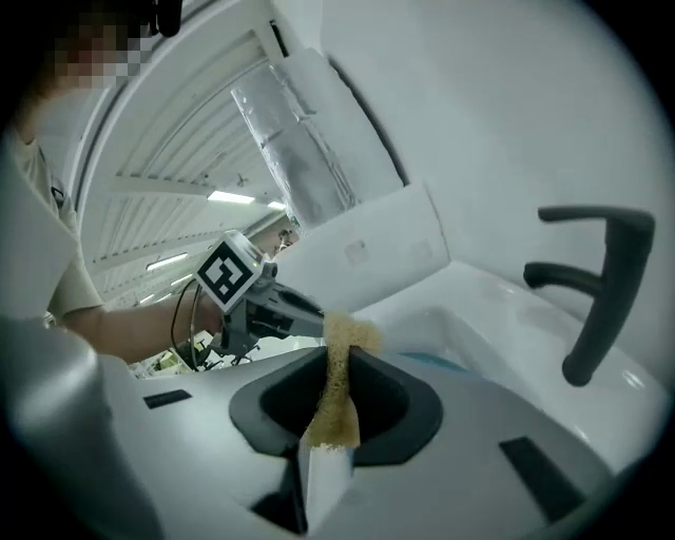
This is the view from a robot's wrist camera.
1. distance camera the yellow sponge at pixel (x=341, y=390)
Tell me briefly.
9.2 centimetres, roughly.
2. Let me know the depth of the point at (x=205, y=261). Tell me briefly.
It's about 14.6 centimetres away.
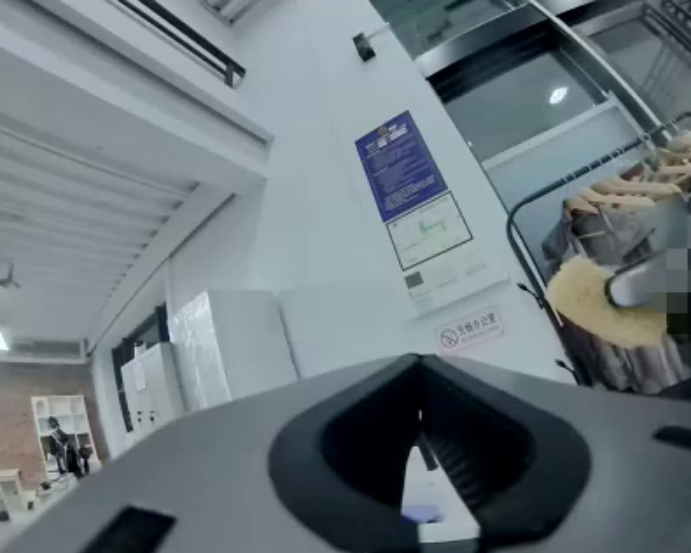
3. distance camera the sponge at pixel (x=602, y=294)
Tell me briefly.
13.3 centimetres, roughly.
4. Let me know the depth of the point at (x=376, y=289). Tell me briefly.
It's about 108.0 centimetres away.
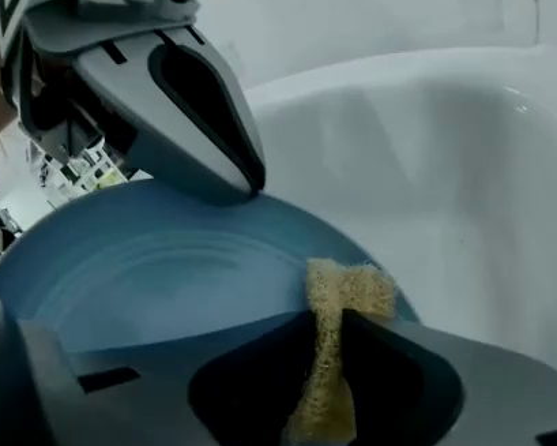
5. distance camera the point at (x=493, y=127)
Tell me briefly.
8.0 centimetres, roughly.
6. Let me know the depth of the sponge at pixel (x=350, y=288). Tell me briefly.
It's about 11.8 centimetres away.
